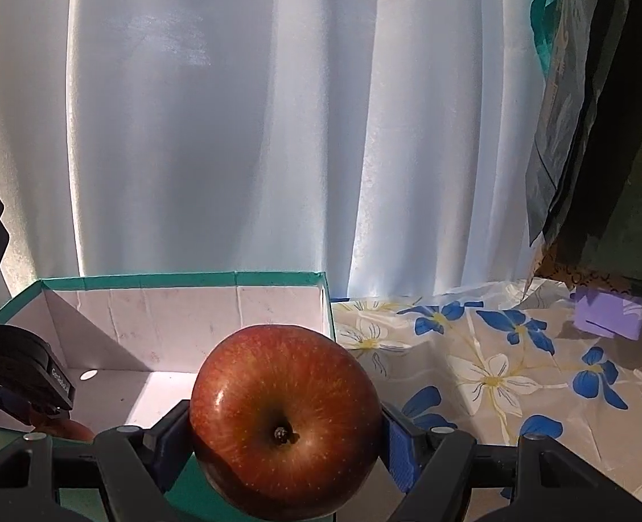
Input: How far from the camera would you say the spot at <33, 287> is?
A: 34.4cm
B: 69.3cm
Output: A
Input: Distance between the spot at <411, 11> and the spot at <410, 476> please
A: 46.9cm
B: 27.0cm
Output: A
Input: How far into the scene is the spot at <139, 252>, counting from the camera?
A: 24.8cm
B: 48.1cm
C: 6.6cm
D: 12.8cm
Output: B
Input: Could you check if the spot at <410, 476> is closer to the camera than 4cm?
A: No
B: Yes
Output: A
